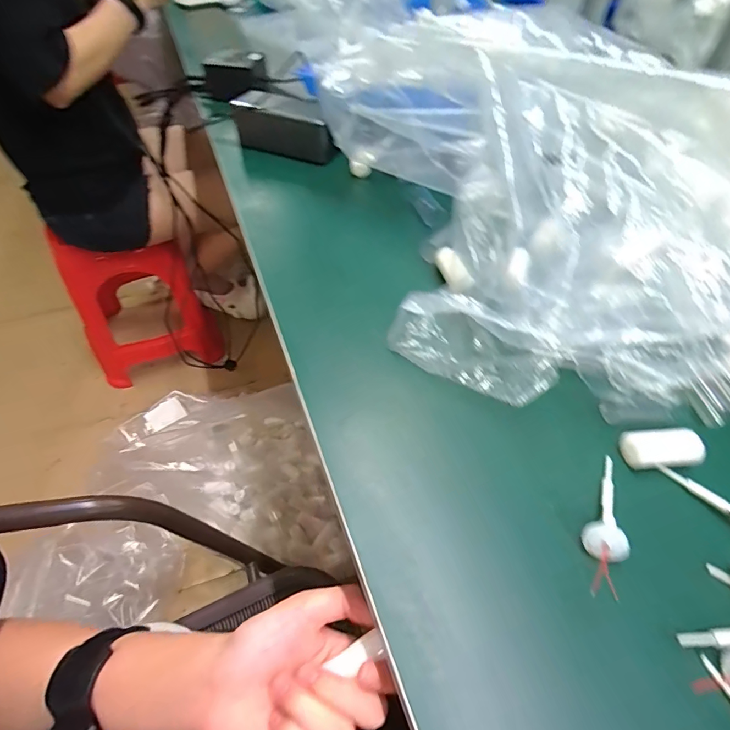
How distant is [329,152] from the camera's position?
1.775ft

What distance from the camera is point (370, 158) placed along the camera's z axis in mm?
451

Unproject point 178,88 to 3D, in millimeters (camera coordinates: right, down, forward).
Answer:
(-297, -438, 702)

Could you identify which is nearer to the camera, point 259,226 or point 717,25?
point 259,226

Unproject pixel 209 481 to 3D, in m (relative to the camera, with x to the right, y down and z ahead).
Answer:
(-0.258, 0.193, 0.719)

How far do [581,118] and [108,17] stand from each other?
0.744 metres

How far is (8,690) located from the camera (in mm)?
295

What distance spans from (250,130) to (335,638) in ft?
1.837

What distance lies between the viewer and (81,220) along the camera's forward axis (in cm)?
87.1

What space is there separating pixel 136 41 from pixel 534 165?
5.921ft

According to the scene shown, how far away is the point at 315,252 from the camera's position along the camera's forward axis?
54.1 centimetres

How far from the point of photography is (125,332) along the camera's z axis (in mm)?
1352

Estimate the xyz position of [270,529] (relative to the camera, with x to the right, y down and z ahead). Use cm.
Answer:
(-15.6, 26.9, 71.0)

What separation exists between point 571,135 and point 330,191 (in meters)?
0.289

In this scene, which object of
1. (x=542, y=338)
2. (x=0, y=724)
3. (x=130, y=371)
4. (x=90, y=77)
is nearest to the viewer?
(x=542, y=338)

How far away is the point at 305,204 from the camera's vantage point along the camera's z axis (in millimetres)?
533

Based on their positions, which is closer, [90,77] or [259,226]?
[259,226]

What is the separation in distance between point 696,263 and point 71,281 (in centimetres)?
113.9

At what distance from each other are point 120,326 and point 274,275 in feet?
3.500

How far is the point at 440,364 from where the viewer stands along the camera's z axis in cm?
33.4

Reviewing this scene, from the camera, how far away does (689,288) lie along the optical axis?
0.842 feet

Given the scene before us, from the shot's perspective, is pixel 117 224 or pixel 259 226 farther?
pixel 117 224

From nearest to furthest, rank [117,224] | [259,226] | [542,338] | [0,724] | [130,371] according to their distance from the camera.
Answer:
1. [542,338]
2. [0,724]
3. [259,226]
4. [117,224]
5. [130,371]
